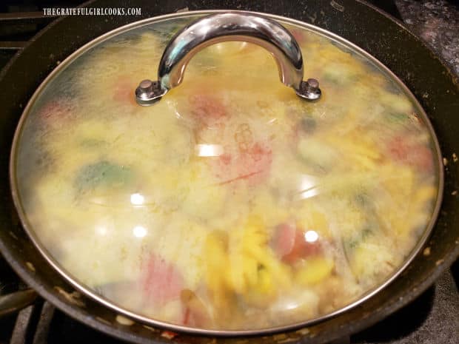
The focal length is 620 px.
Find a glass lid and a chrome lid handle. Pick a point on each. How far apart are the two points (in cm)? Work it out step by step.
Glass lid: at (224, 175), depth ≈ 41.4 cm
Chrome lid handle: at (223, 34), depth ≈ 40.0 cm
Offset in the image plane ≈ 9.1 cm
Depth offset = 41.4 - 40.0 = 1.4 cm
Total distance = √(offset in the image plane² + depth offset²) = √(9.1² + 1.4²) = 9.2 cm
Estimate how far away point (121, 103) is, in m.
0.45
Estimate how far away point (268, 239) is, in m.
0.40
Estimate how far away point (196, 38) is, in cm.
39.9
